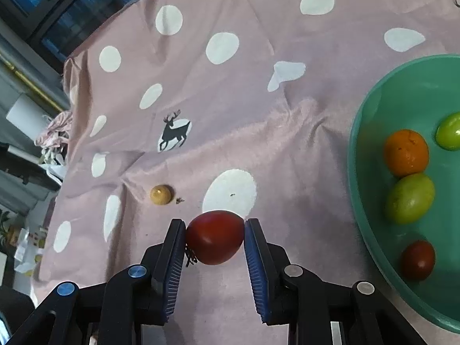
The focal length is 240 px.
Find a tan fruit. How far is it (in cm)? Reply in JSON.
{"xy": [161, 194], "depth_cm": 30.1}
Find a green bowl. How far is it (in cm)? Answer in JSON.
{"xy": [363, 145], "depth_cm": 14.6}
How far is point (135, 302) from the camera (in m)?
0.07
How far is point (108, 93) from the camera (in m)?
0.58
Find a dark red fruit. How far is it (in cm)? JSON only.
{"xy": [215, 238], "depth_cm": 11.1}
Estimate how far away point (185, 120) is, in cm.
39.1
